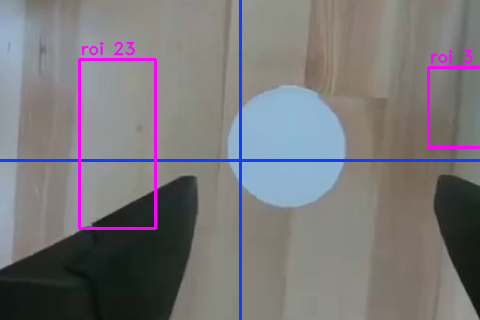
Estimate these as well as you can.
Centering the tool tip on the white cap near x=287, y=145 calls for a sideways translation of 0.7 centimetres to the left.
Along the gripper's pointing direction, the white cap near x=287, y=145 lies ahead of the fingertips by 5.0 centimetres.
